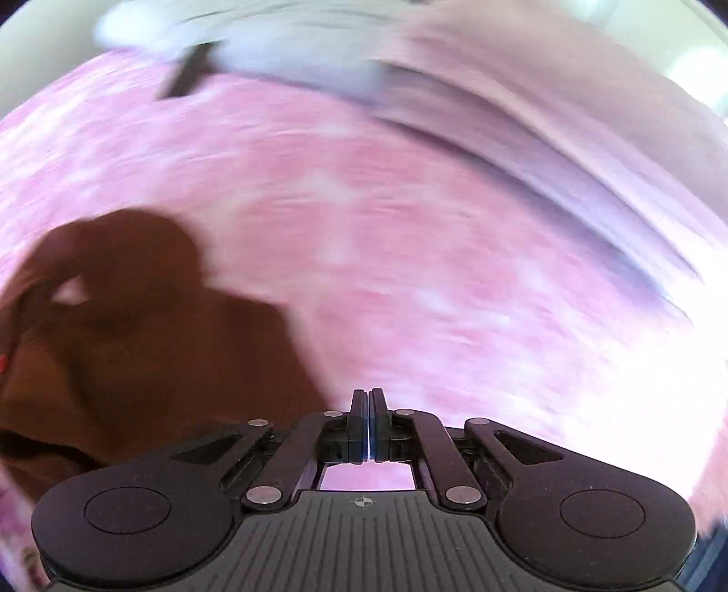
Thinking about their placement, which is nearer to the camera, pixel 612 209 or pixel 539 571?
pixel 539 571

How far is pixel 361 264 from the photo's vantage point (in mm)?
308

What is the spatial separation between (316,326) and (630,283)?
17.39 inches

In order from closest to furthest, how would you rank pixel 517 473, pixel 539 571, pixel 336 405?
1. pixel 539 571
2. pixel 517 473
3. pixel 336 405

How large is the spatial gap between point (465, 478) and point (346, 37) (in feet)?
2.034

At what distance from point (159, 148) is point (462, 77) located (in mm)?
422

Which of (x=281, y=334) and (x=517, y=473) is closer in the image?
(x=517, y=473)

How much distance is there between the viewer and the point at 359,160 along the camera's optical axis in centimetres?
38.1

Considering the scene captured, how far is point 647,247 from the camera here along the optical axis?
349 mm

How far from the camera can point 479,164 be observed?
0.429 meters

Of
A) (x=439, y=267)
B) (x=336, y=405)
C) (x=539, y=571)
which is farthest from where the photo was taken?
(x=439, y=267)

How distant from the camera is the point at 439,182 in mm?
387

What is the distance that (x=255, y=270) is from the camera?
0.932 ft

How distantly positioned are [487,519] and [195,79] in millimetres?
659

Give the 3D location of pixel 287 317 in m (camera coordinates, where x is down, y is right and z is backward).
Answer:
(0.003, -0.060, -0.269)

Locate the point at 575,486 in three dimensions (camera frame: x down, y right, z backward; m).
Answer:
(0.035, 0.043, -0.053)

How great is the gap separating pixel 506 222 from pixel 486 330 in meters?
0.161

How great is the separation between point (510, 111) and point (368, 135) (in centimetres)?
20.4

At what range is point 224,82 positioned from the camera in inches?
17.26

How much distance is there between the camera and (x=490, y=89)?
37.9cm

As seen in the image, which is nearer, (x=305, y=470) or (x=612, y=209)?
(x=305, y=470)

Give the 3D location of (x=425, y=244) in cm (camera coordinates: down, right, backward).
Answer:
(-6.9, 6.2, -33.5)

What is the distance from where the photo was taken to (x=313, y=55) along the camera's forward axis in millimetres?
454
